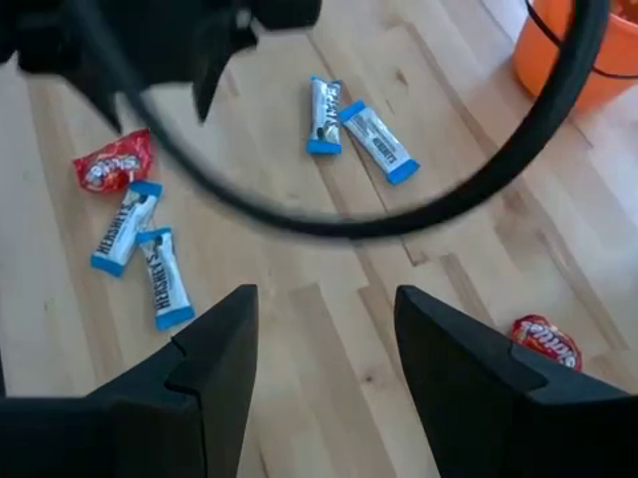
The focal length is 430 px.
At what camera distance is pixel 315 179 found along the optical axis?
16.75 inches

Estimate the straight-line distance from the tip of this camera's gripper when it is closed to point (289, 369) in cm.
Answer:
27.0

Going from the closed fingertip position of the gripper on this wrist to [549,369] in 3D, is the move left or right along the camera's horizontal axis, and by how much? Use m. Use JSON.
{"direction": "right", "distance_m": 0.030}

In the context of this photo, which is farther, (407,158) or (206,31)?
(407,158)

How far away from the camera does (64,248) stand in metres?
0.39

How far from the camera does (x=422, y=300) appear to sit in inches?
3.76

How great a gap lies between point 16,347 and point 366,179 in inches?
13.67

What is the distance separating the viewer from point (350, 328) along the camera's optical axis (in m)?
0.38

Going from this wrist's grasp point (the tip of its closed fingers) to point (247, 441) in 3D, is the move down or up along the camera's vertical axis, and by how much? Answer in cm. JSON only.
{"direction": "down", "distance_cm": 14.3}

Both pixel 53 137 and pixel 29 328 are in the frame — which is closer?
pixel 29 328

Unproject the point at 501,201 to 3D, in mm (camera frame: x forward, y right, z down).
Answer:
(428, 177, -37)

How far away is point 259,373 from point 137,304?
0.405ft

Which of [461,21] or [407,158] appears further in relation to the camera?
[461,21]

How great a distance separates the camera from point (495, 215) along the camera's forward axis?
0.42 meters

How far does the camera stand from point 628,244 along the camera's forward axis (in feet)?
1.38

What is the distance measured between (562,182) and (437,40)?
0.21m

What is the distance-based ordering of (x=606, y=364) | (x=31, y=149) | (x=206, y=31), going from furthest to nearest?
1. (x=31, y=149)
2. (x=606, y=364)
3. (x=206, y=31)

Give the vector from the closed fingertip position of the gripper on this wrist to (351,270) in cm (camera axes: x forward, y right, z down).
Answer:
(28.6, 2.4, 1.1)

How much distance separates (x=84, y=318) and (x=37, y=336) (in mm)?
41

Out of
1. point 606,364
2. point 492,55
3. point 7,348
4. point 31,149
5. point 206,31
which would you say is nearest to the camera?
point 206,31

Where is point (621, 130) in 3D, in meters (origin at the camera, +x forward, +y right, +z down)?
(0.465, 0.316, -0.113)

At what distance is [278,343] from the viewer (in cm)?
36.9

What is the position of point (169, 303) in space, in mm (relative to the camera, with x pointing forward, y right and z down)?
(362, -127, 55)

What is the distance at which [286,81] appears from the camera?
18.29 inches

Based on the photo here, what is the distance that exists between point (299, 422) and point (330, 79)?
345 mm

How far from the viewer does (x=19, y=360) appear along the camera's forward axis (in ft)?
1.15

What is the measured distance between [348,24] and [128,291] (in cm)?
37.8
